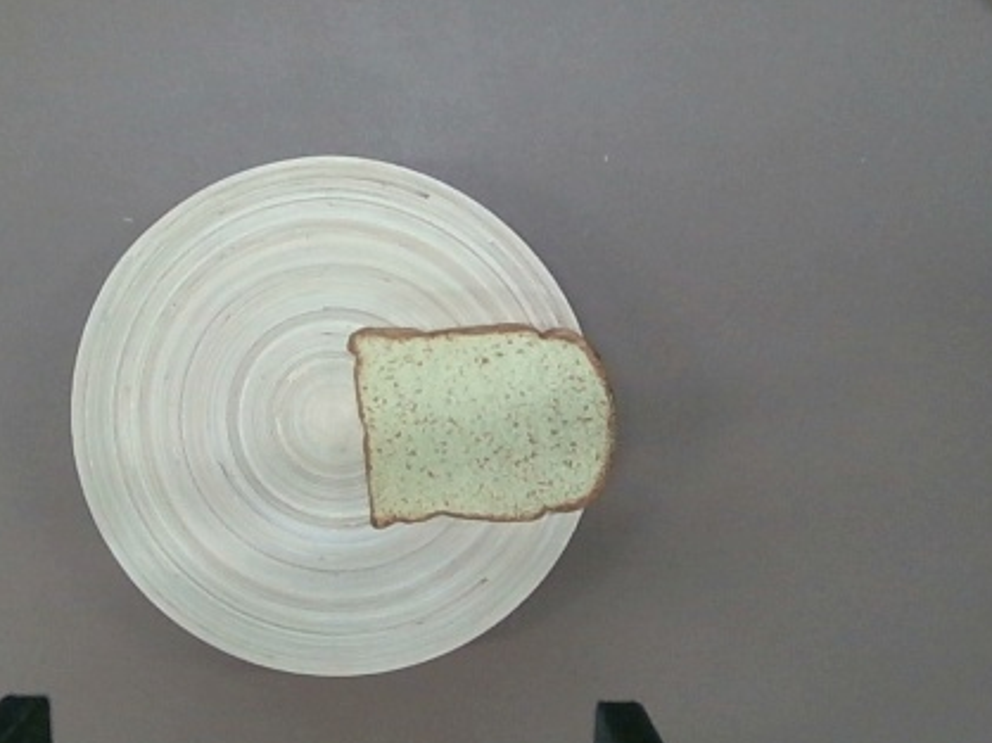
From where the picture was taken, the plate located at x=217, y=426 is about 54.6 centimeters away.
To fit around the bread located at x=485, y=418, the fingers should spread 13.9 centimeters.
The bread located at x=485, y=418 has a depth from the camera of 50.6 centimeters.
